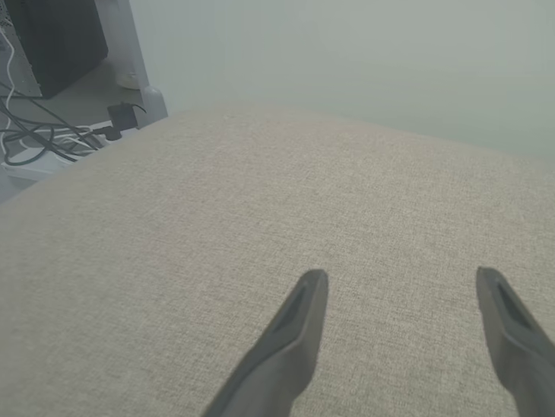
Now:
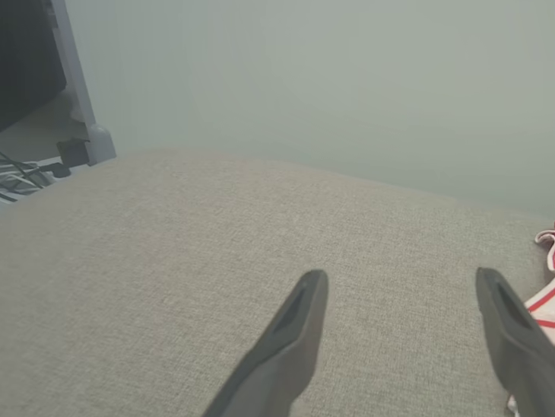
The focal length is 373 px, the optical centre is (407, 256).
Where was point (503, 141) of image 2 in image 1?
[545, 101]
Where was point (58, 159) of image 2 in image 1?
[109, 123]
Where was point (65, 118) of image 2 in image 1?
[110, 85]
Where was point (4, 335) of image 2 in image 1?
[129, 246]
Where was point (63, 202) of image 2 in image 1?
[152, 146]
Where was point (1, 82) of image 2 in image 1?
[50, 49]
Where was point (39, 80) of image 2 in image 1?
[85, 48]
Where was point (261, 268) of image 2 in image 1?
[336, 201]
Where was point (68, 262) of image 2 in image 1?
[170, 192]
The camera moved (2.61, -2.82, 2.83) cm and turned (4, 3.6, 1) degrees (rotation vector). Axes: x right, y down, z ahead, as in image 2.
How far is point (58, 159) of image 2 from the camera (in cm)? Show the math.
Same point in image 1: (109, 123)
Lens distortion: too large to triangulate
Estimated depth ~ 97.6 cm
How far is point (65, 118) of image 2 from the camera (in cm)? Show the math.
Same point in image 1: (110, 85)
Lens distortion: too large to triangulate
Estimated depth ~ 121.4 cm
